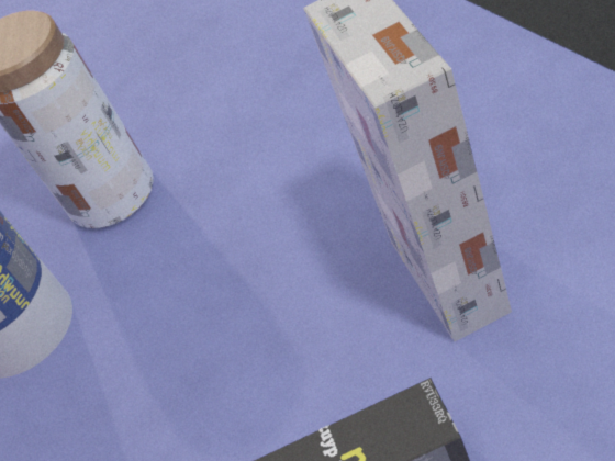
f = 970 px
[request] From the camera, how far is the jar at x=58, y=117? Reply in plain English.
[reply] Its depth is about 0.599 metres.
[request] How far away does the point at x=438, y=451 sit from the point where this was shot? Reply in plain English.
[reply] 0.445 metres from the camera.
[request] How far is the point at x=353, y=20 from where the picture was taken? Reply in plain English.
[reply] Estimated at 0.442 metres.
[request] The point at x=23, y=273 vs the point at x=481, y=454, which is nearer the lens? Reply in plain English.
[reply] The point at x=481, y=454 is nearer.
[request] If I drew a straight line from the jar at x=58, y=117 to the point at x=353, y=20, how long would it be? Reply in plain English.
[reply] Approximately 0.234 metres.
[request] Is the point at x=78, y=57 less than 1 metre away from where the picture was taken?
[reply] Yes
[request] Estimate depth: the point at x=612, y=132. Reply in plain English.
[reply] That's 0.594 metres.
